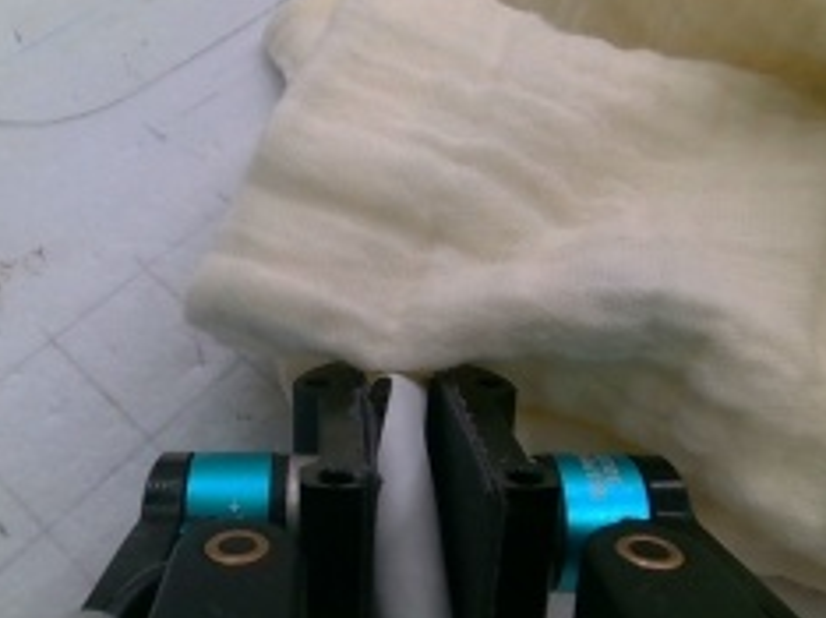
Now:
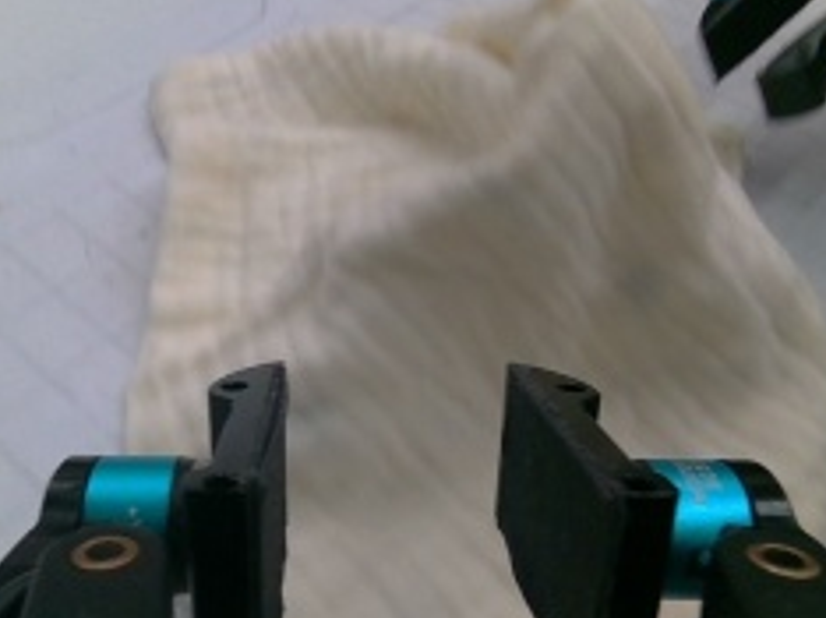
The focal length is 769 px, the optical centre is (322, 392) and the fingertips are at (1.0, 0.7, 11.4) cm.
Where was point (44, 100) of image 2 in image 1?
[106, 38]
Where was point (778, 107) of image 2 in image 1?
out of view
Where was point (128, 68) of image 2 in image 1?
out of view
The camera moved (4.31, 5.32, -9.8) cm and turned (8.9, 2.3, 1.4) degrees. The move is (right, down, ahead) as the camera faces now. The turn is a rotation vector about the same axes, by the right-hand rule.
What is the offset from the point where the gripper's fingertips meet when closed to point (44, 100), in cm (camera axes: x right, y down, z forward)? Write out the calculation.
Same point in image 1: (106, 38)
Lens distortion: small
Without the rotation = (106, 38) rotated by (-8.9, -2.3, -1.4) degrees = (79, 176)
Parallax in y = 176 - 100 = 76 px
Pixels from centre = 176 - 392 = -216 px
Depth = (focal length * move down - pixels from centre * move ahead) / parallax = (769 * 5.32 - (-216) * (-9.8)) / 76 = (4091.08 - 2116.8) / 76 = 1974.28 / 76 = 26.0 cm
Right of the camera = (x - centre x) * depth / focal length = (44 - 322) * 26.0 / 769 = -9.4 cm
Down from the camera = (y - centre y) * depth / focal length = (100 - 392) * 26.0 / 769 = -9.9 cm
Offset = (right, down, depth) - fingertips = (-9.4, -9.9, 26.0) - (1.0, 0.7, 11.4) = (-10.4, -10.6, 14.6) cm
Between the fingers? no
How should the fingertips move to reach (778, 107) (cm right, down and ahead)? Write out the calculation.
Same point in image 1: out of view, so can't triangulate
Estimated depth ~ 23.0 cm
Right of the camera ~ 13.8 cm
Down from the camera ~ -8.6 cm
Offset = (right, down, depth) - fingertips = (13.8, -8.6, 23.0) - (1.0, 0.7, 11.4) = (12.8, -9.3, 11.6) cm
Between the fingers? no
